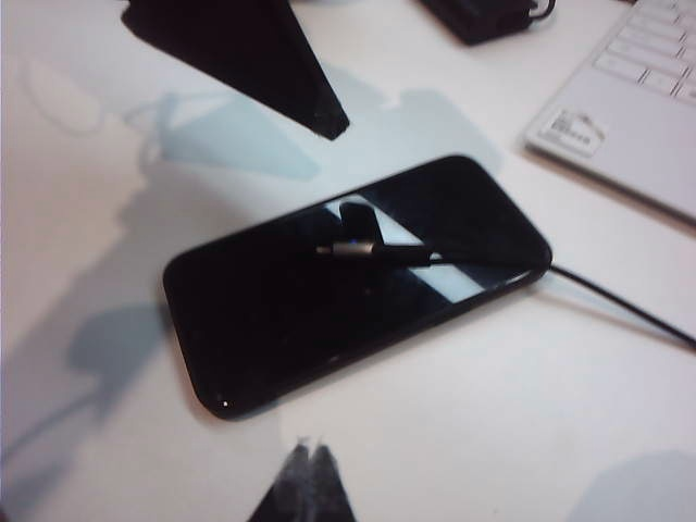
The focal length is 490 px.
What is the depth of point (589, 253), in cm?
23.4
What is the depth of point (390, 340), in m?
0.20
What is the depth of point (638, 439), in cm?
18.5
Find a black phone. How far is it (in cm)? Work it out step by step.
Pixel: (269, 315)
Edge pixels: (182, 349), (508, 198)
Span in the image = sqrt((508 - 182)^2 + (349 - 198)^2) = 359 px
Actual span ≈ 16.2 cm
Distance from the camera = focal length * actual span / span in the image = 490 * 16.2 / 359 = 22.1 cm
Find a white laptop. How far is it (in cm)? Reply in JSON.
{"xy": [620, 120], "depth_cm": 27.6}
